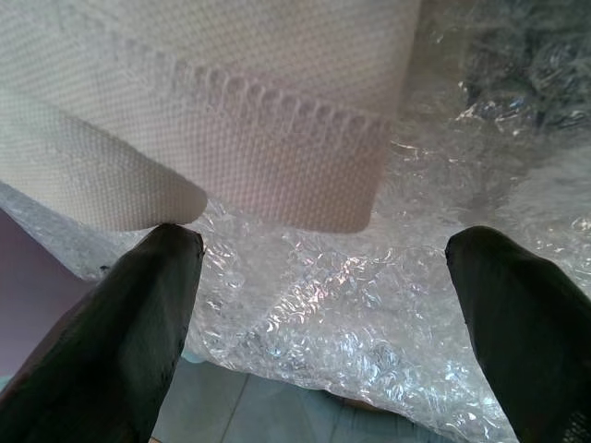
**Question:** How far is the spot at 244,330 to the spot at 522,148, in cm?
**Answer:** They're about 15.2 centimeters apart.

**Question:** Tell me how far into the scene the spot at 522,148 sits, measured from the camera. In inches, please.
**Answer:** Looks like 3.3 inches.

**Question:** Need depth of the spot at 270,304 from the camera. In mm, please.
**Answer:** The depth is 169 millimeters.

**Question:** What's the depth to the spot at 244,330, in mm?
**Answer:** The depth is 192 millimeters.

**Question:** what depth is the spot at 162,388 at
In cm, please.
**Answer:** Close to 7.4 centimeters.

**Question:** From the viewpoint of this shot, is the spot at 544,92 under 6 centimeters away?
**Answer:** nope

